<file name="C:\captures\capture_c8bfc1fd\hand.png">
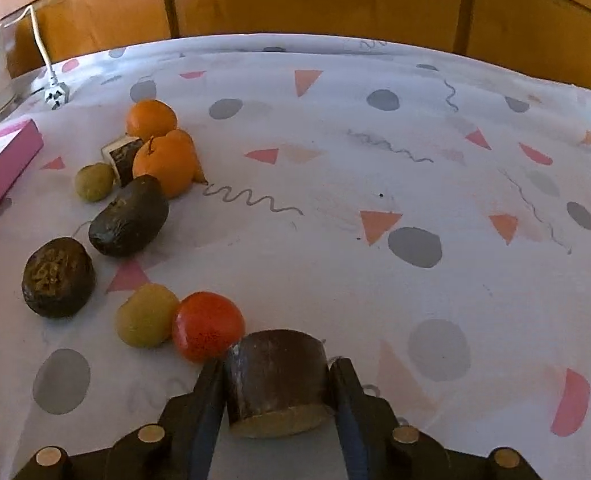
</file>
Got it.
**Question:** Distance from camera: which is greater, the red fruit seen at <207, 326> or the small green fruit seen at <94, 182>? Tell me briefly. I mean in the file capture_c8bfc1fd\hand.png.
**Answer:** The farther one is the small green fruit.

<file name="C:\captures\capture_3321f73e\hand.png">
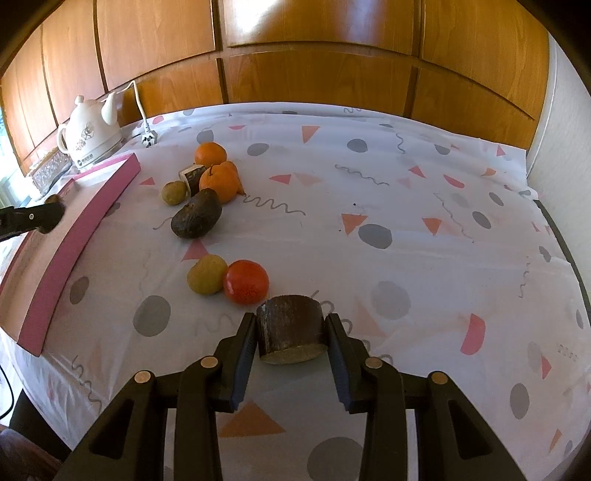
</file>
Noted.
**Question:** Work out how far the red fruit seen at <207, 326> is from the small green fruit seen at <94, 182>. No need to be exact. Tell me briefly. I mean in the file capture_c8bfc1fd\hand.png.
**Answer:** 140mm or so.

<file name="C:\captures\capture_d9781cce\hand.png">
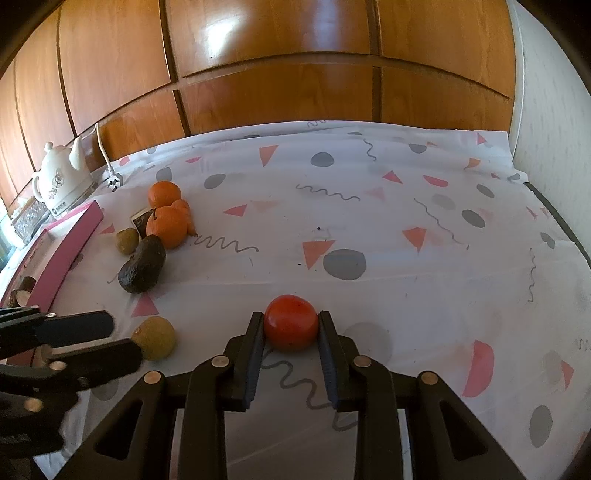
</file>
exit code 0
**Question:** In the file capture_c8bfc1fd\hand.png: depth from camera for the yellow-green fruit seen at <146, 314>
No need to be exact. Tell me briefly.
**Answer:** It's about 125mm away.

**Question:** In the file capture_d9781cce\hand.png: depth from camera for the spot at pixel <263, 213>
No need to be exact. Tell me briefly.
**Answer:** 206mm.

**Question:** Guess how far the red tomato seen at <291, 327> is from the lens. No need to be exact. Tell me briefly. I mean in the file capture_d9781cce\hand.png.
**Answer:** About 104mm from the camera.

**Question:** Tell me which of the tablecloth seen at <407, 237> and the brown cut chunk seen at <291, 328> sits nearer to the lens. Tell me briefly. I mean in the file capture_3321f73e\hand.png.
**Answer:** The brown cut chunk, I think.

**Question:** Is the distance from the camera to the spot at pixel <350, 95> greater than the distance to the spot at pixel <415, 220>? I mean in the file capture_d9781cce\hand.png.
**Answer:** yep

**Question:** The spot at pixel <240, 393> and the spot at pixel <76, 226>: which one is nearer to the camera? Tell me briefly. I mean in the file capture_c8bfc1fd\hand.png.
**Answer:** The spot at pixel <240, 393>, it seems.

